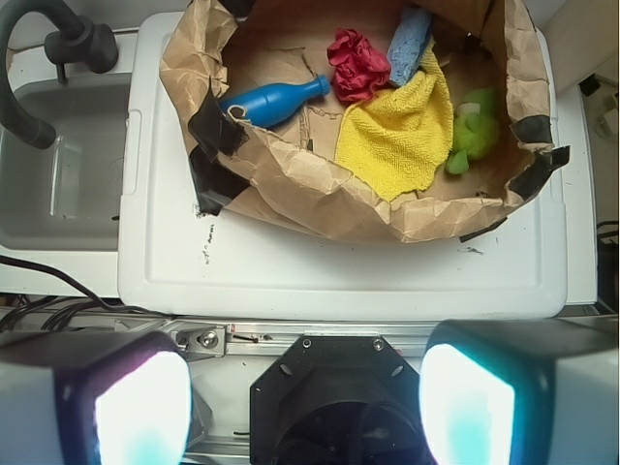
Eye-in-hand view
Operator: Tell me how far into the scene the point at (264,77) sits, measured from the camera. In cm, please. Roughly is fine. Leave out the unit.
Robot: 28
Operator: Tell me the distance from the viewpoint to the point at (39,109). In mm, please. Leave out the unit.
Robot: 307
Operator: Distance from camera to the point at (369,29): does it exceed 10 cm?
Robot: yep
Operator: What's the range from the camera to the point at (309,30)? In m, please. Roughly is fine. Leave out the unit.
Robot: 0.27
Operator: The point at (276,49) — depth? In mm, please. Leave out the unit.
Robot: 278
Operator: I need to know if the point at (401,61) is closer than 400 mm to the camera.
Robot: yep
